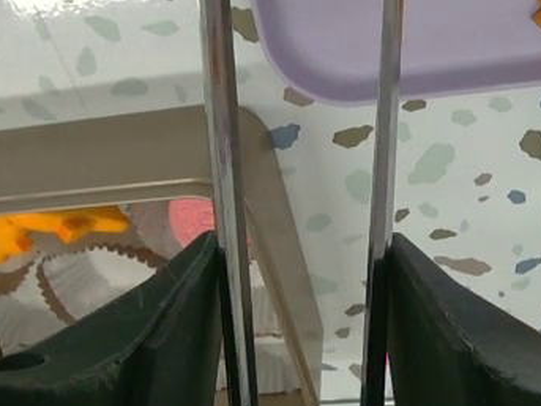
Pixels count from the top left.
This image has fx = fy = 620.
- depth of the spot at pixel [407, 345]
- approx. 10.9 cm
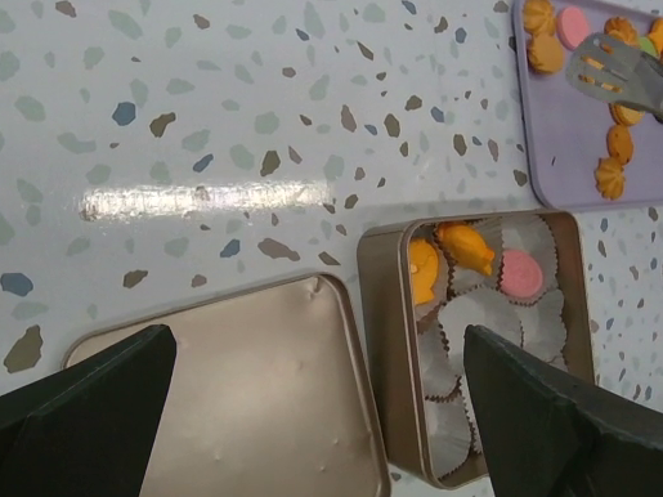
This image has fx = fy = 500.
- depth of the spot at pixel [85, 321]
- approx. 28.6 cm
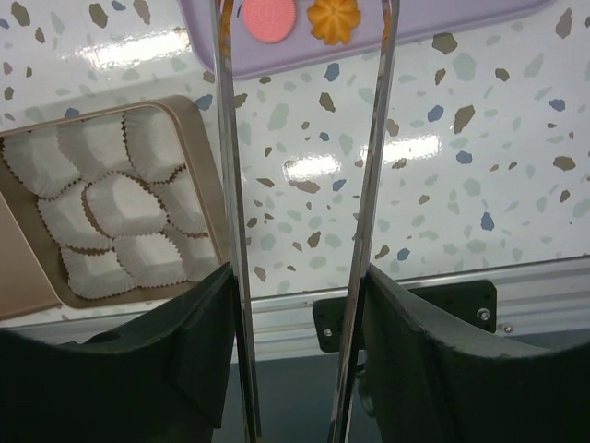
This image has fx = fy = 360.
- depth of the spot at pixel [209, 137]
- approx. 35.0 cm
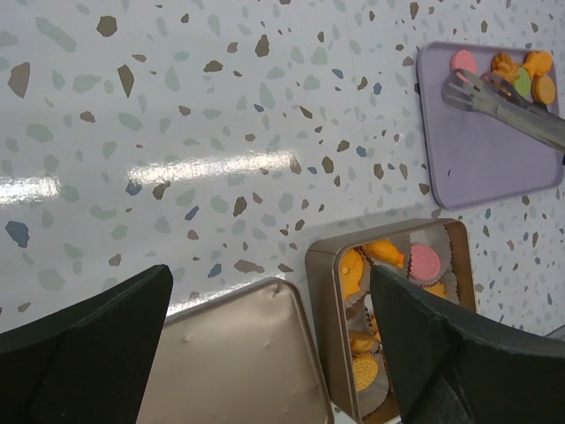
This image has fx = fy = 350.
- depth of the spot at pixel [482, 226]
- approx. 49.2 cm
